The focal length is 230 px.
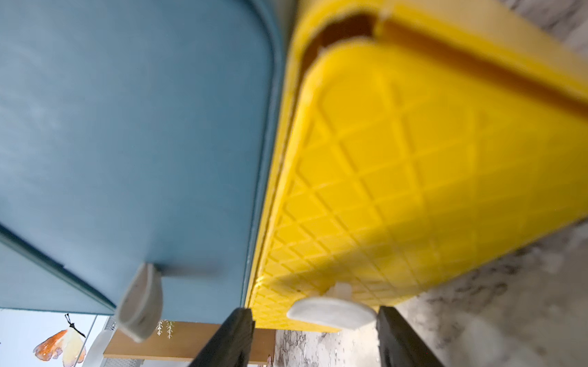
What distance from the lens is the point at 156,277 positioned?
0.09 meters

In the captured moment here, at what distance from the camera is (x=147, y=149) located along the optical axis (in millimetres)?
46

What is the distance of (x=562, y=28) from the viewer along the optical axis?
2.54 inches

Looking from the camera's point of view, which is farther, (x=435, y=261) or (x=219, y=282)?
(x=219, y=282)

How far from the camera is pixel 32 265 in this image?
8.9 cm

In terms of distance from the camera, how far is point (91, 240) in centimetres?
7.5

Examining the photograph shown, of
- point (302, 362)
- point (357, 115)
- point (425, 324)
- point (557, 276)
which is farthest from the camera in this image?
point (302, 362)

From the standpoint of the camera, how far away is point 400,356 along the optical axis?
0.07 meters

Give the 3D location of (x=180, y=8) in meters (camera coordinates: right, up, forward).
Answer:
(-0.015, 0.021, 0.032)

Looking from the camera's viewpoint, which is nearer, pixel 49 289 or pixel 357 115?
pixel 357 115

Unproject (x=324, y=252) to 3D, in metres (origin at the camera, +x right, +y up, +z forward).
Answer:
(0.009, -0.019, 0.067)

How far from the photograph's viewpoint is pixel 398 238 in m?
0.06

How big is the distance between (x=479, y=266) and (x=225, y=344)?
0.285ft

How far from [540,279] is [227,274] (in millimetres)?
99

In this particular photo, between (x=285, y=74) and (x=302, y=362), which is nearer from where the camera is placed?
(x=285, y=74)

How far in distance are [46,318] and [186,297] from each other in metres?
0.87

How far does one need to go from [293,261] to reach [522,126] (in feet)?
0.20

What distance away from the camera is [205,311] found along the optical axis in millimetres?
139

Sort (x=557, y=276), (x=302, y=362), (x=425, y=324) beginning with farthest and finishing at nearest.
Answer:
(x=302, y=362) > (x=425, y=324) > (x=557, y=276)

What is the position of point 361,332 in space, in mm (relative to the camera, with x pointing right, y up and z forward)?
(45, -91, 147)

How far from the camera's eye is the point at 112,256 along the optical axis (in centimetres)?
8.4

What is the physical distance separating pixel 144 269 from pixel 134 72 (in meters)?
0.07
